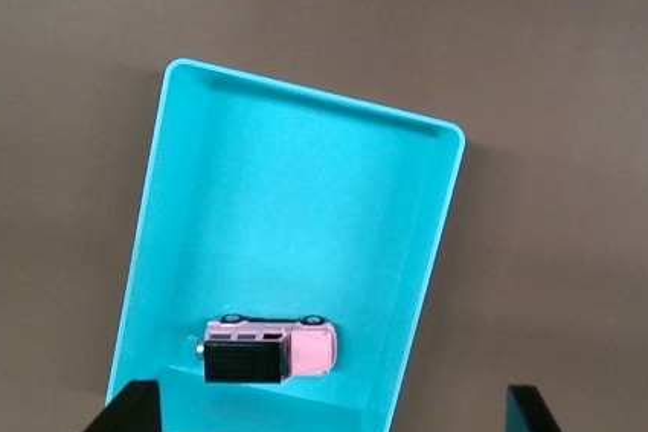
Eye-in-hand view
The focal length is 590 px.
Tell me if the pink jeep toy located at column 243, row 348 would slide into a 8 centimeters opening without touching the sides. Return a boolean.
True
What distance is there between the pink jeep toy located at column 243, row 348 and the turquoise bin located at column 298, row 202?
14.5 centimeters
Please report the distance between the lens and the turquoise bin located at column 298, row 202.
That's 57.3 centimeters.
